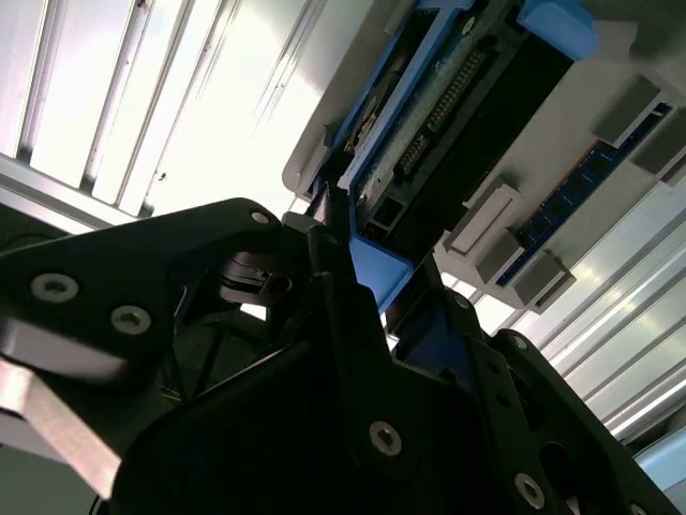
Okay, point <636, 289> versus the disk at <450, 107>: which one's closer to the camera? the disk at <450, 107>
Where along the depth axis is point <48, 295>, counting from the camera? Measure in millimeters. around 62 mm
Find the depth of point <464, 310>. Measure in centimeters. around 12.0 cm
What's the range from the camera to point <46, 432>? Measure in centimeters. around 6.0 cm
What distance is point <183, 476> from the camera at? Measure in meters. around 0.054 m
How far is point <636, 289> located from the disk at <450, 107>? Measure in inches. around 11.7 in
